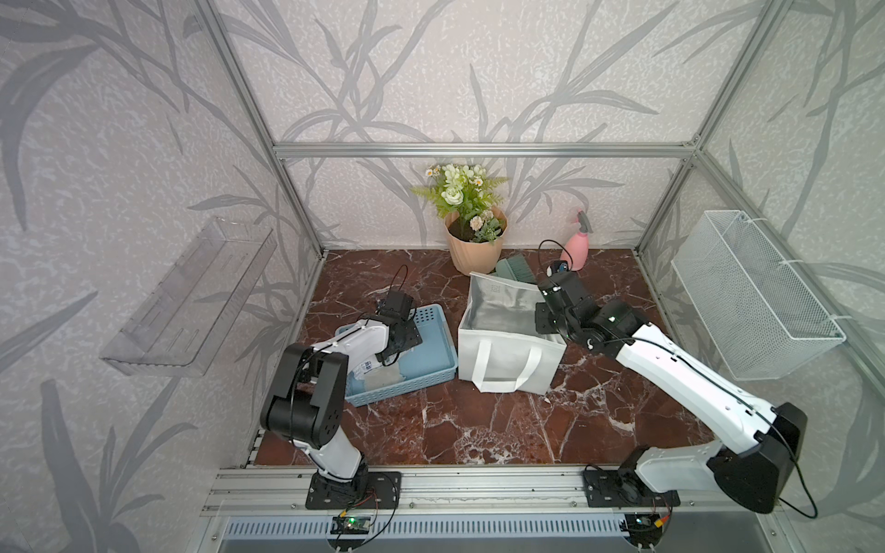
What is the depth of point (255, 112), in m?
0.863
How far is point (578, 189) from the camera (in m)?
1.101
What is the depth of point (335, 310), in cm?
106.3
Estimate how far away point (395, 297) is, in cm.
78.3
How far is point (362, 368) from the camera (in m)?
0.899
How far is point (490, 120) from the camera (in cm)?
92.8
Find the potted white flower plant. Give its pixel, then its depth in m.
(474, 225), 1.032 m
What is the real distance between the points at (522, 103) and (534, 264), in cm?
52.0
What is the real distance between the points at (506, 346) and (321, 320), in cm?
61.2
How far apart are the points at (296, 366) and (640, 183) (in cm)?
108.0
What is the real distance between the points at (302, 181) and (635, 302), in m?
1.123
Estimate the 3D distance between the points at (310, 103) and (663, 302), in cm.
122.6
